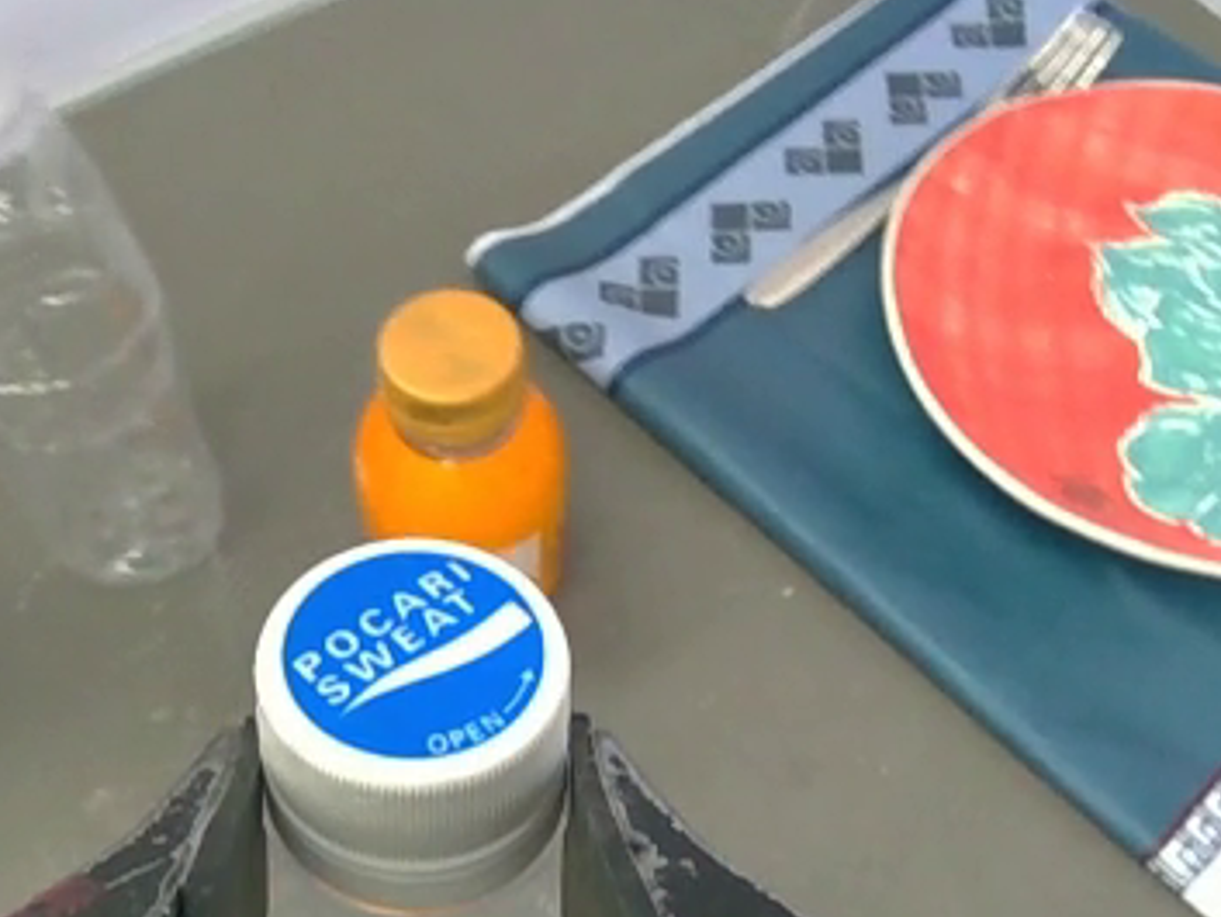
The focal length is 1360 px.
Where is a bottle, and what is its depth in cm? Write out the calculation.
Position in the image: (454, 448)
Edge pixels: (359, 433), (562, 442)
Size in the image = sqrt((562 - 359)^2 + (442 - 433)^2) = 203 px
Actual size ≈ 5.9 cm
Depth = focal length * actual size / size in the image = 1360 * 5.9 / 203 = 39.5 cm
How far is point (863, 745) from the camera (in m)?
0.427
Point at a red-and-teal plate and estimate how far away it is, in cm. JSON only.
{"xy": [1215, 333], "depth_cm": 48.1}
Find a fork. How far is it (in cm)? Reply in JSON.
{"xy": [1077, 50], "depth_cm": 56.1}
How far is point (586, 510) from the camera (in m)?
0.473
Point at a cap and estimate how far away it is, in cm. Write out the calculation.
Position in the image: (409, 669)
Edge pixels: (413, 541), (413, 904)
Size in the image = 904 - 541 = 363 px
Actual size ≈ 3.5 cm
Depth = focal length * actual size / size in the image = 1360 * 3.5 / 363 = 13.1 cm
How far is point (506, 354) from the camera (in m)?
0.360
